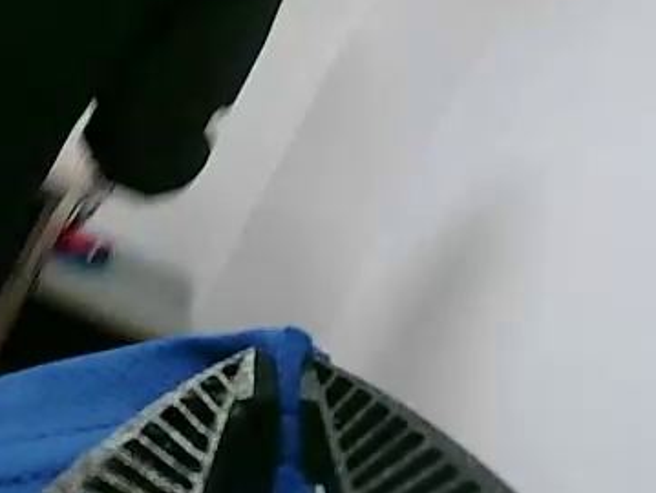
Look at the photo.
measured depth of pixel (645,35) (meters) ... 0.775
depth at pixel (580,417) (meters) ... 0.628
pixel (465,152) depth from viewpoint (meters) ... 1.009
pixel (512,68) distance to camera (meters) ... 1.000
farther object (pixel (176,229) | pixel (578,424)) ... pixel (176,229)
